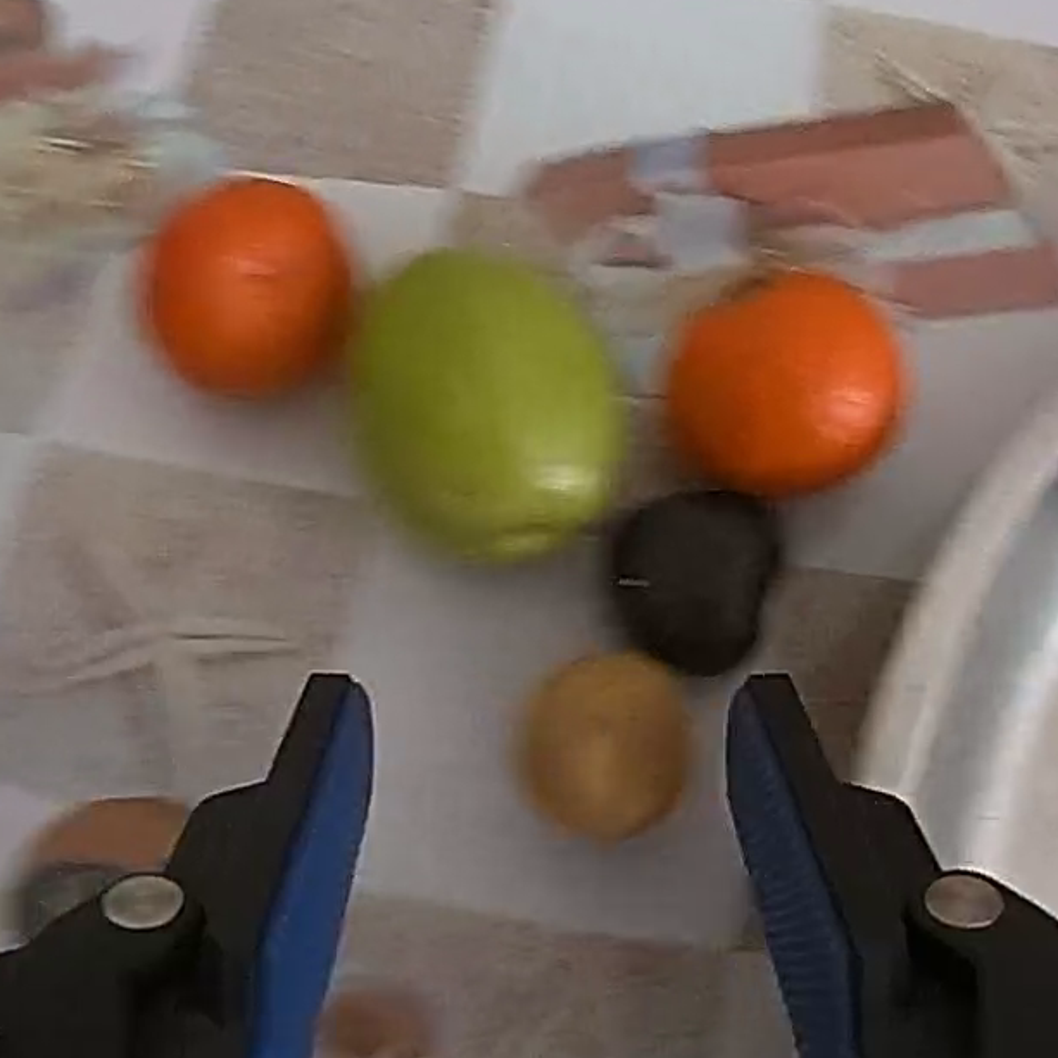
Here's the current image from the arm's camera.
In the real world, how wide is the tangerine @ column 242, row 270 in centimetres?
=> approx. 3.4 centimeters
